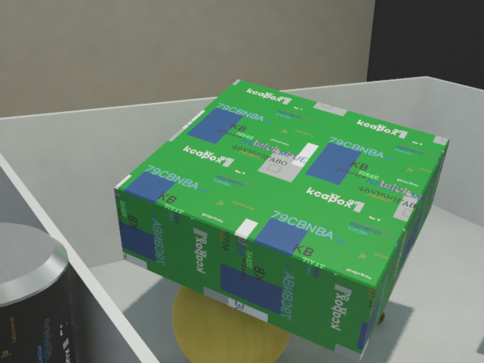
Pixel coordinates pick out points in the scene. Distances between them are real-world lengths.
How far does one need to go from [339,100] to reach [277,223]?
0.897 feet

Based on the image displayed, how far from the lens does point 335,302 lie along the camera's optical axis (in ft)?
0.865

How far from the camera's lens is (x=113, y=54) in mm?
3045

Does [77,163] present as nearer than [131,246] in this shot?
No

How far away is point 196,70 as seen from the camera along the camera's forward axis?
132.50 inches

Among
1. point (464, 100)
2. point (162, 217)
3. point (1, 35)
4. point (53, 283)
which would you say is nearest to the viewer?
point (53, 283)

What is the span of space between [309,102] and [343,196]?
86 millimetres

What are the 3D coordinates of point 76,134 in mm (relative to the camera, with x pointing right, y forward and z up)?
(-111, 413, 31)

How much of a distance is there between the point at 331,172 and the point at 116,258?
0.707 feet

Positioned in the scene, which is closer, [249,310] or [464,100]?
[249,310]

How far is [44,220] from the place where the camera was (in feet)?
0.817

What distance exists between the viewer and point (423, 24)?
378.2cm

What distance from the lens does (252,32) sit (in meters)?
3.518

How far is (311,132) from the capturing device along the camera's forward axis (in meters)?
0.334

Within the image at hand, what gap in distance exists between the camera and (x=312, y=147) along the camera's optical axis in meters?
0.324

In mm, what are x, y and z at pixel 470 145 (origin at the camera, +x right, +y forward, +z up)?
(201, 544, 32)

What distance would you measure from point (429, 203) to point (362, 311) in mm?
108

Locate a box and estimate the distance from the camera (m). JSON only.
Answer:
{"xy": [284, 211], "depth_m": 0.283}
